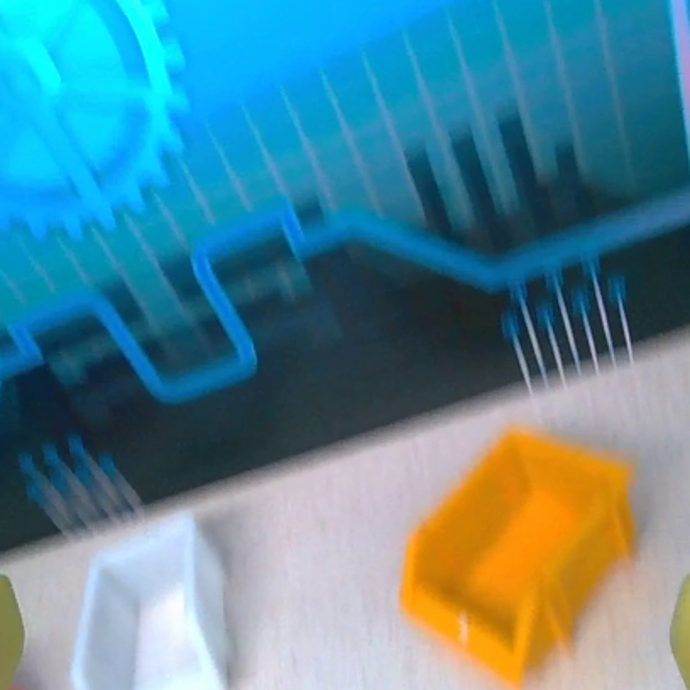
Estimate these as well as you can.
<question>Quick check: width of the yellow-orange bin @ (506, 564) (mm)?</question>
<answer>125 mm.</answer>
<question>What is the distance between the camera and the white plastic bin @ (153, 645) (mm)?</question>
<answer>647 mm.</answer>
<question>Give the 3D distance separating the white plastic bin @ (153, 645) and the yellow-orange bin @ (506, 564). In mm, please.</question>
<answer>352 mm.</answer>
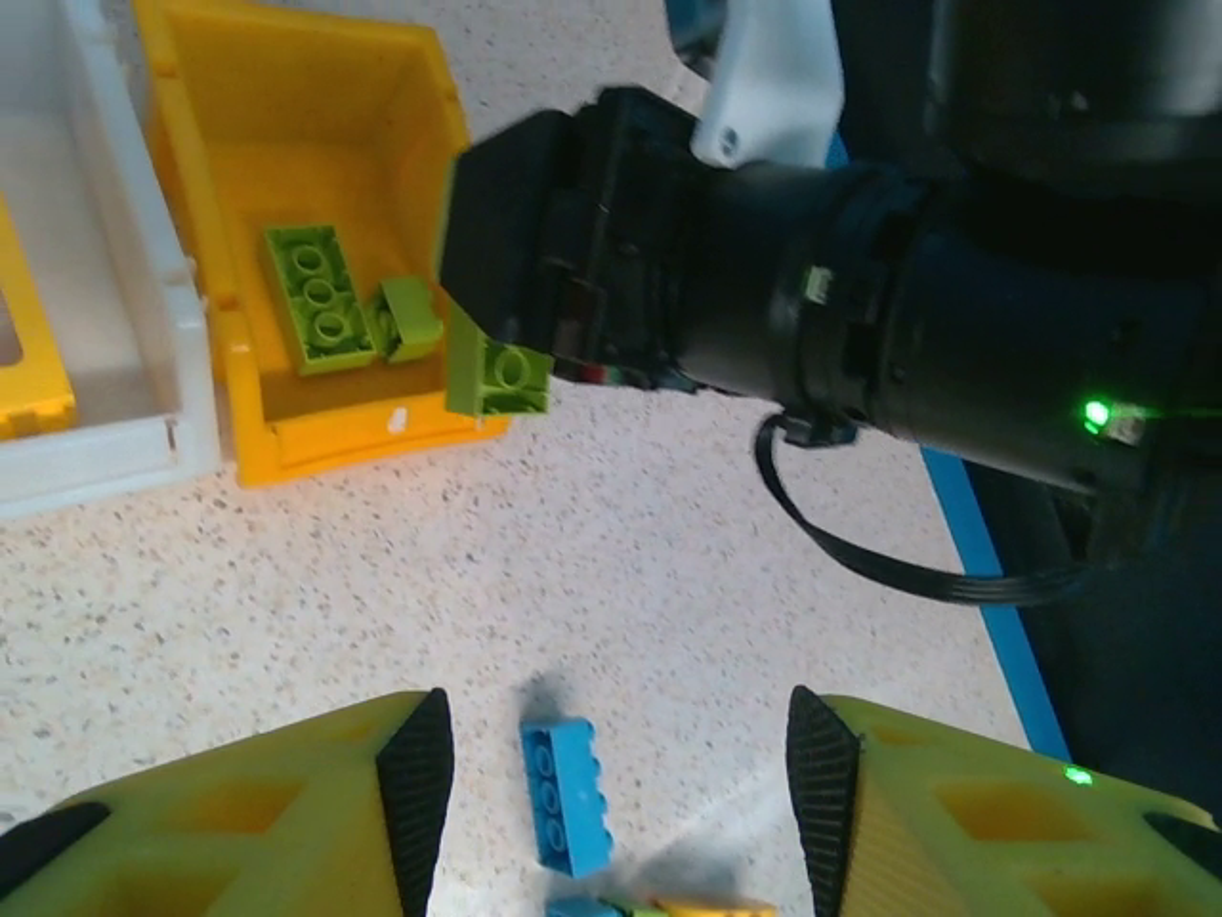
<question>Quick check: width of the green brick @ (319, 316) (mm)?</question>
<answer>35 mm.</answer>
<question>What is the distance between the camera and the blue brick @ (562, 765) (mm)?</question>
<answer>324 mm.</answer>
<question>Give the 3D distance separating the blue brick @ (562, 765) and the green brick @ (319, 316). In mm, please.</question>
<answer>222 mm.</answer>
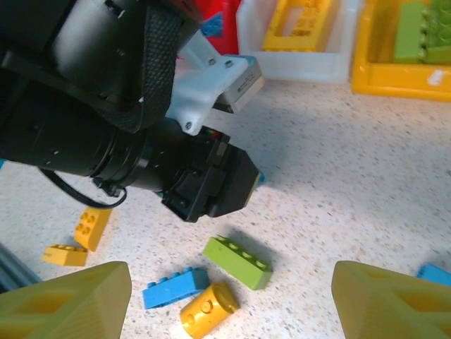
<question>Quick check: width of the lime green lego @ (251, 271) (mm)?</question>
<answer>25 mm.</answer>
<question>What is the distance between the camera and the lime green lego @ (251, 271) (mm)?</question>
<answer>248 mm.</answer>
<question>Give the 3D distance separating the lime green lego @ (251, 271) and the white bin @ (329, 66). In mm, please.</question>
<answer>211 mm.</answer>
